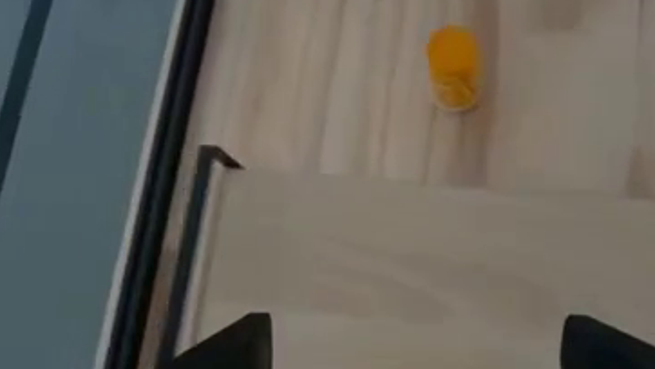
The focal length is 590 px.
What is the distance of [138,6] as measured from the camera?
1726 mm

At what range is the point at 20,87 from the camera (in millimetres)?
1737

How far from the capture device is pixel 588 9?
1.644 ft

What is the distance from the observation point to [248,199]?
0.358m

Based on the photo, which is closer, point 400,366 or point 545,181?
point 400,366

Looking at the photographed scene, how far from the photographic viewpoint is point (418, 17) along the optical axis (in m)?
0.539

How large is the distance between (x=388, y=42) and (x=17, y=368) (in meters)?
1.353

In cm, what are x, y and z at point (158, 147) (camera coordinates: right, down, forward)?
(-15.0, -3.2, 54.3)

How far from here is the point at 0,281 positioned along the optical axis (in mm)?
1547

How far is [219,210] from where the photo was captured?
0.360 m

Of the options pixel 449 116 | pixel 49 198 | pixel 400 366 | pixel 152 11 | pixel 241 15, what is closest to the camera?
pixel 400 366

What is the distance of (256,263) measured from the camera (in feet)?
1.128

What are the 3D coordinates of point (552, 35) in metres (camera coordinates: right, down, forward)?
(0.193, -0.127, 0.501)

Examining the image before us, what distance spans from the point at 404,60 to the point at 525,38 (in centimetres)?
10.6

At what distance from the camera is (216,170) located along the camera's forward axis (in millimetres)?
361

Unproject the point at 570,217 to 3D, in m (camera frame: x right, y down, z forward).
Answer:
(0.132, 0.018, 0.307)

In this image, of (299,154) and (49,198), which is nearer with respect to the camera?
(299,154)

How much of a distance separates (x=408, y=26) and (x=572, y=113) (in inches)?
6.52

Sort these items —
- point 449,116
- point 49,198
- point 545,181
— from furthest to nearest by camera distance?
point 49,198 → point 449,116 → point 545,181

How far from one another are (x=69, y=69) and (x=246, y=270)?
1564 mm

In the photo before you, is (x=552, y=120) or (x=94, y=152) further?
(x=94, y=152)

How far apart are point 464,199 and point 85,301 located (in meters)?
1.347

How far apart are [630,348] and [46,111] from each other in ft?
5.932
